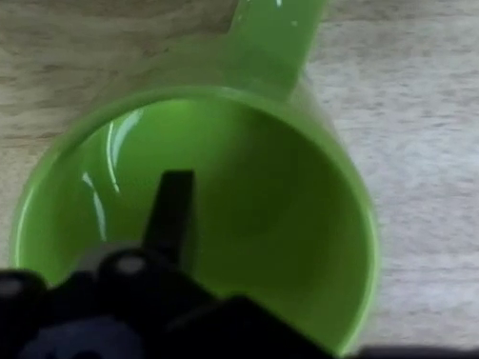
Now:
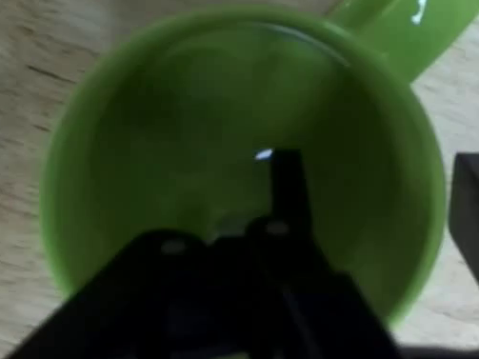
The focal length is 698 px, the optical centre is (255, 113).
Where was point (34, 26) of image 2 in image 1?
out of view
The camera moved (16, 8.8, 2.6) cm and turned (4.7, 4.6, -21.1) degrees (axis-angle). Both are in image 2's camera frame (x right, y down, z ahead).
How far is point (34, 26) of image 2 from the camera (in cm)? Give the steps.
Same point in image 1: out of view, so can't triangulate
Depth ≈ 23.3 cm
